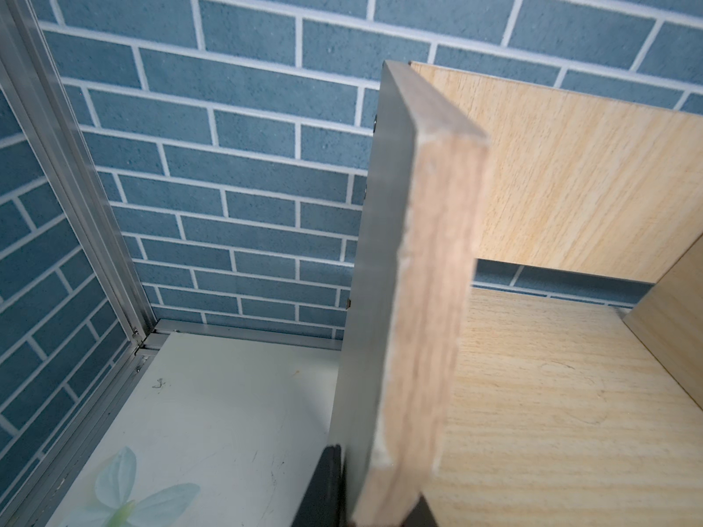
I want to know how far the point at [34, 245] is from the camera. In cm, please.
33.4 centimeters.
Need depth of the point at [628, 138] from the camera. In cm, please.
17.6 centimeters.
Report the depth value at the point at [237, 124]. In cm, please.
32.7 centimeters.
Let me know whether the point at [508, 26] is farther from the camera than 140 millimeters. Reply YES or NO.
YES.
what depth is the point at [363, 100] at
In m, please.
0.304 meters.
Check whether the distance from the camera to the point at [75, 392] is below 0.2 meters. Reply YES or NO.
NO.
